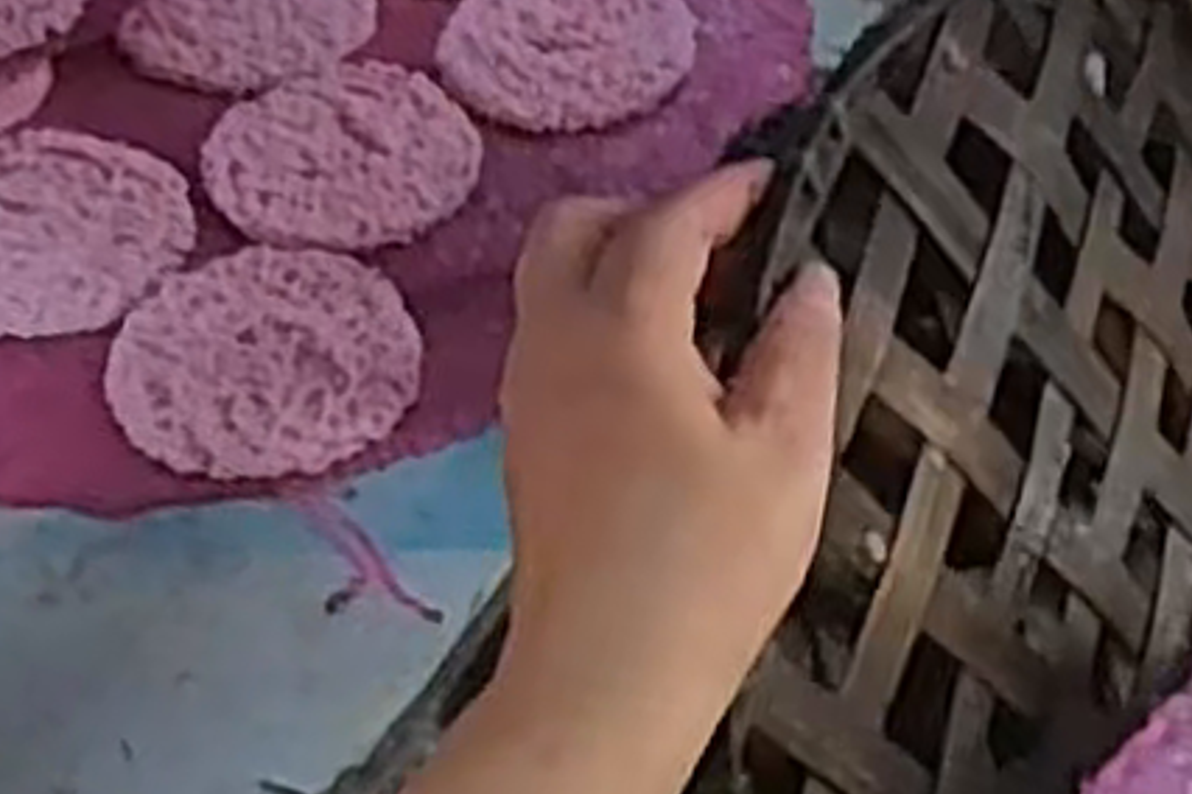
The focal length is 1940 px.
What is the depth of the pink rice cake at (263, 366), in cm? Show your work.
Endpoints: (104, 366), (421, 366)
Real size: about 8.5 cm
Size in the image = 421 - 104 = 317 px
Distance from the camera = focal length * real size / size in the image = 1940 * 8.5 / 317 = 52.0 cm
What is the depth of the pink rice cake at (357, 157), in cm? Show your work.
Endpoints: (200, 157), (484, 157)
Real size: about 8.5 cm
Size in the image = 484 - 200 = 284 px
Distance from the camera = focal length * real size / size in the image = 1940 * 8.5 / 284 = 58.1 cm
